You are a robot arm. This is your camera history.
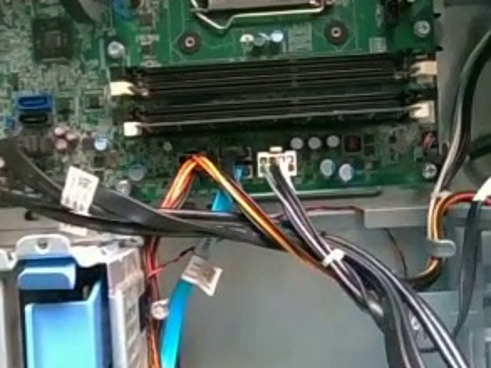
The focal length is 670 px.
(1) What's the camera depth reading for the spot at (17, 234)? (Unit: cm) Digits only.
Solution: 35.3
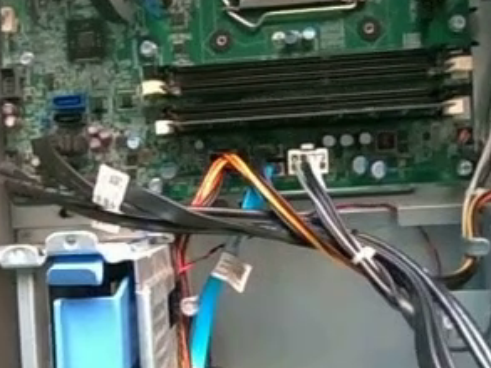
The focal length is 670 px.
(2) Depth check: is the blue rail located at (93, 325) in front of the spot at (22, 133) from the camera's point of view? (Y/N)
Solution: Y
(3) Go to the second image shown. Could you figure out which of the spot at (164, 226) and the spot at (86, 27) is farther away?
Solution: spot at (86, 27)
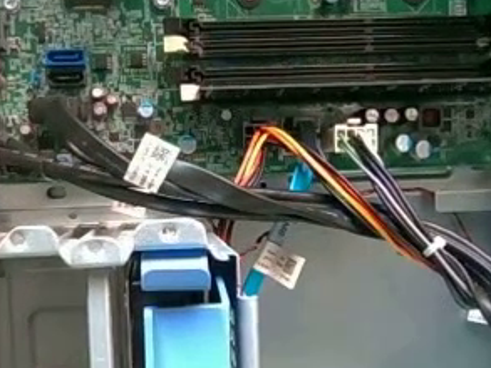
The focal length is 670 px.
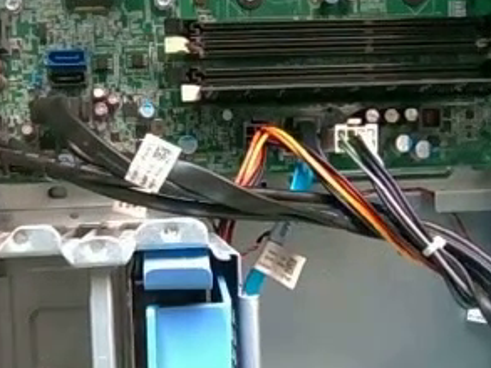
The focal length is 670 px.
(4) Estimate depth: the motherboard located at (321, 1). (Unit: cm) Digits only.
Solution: 30.7
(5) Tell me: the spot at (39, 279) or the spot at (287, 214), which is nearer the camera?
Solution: spot at (287, 214)
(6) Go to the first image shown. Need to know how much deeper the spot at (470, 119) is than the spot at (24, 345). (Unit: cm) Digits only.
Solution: 14.2
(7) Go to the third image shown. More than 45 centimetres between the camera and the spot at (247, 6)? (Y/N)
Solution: N
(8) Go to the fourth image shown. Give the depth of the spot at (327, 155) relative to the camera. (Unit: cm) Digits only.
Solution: 30.3
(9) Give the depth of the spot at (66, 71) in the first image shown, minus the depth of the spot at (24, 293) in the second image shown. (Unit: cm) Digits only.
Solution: 13.2
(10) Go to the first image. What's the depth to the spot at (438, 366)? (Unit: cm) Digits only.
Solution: 26.7
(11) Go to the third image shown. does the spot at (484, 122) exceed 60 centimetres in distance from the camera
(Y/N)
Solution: N
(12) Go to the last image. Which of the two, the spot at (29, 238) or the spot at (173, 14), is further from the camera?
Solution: spot at (173, 14)
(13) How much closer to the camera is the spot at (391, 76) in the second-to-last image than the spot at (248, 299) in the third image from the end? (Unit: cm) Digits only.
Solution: 6.3
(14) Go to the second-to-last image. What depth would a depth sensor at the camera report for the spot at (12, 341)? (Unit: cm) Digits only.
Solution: 30.0
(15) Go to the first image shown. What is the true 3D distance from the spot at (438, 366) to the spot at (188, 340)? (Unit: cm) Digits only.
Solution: 14.3
